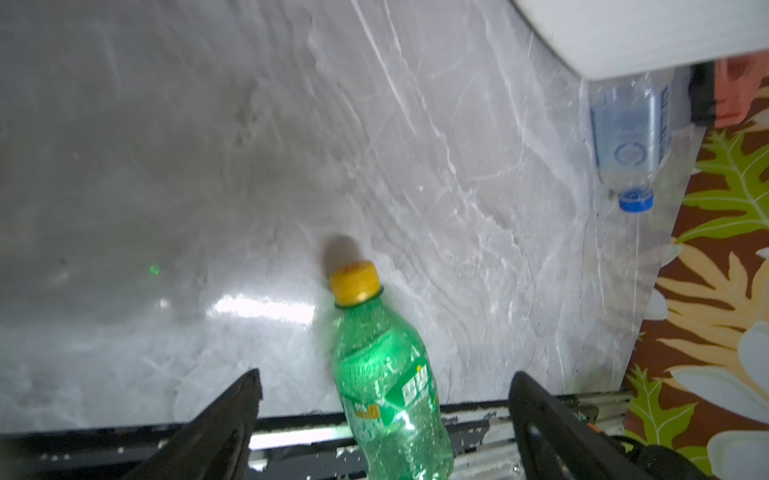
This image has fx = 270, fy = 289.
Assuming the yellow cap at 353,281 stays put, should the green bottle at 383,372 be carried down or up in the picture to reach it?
up
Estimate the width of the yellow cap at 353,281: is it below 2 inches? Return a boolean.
true
